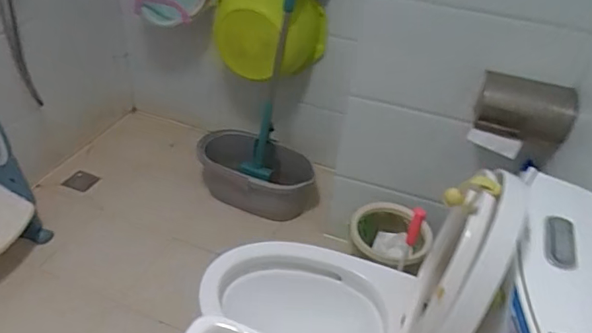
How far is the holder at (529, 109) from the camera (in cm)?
123.2
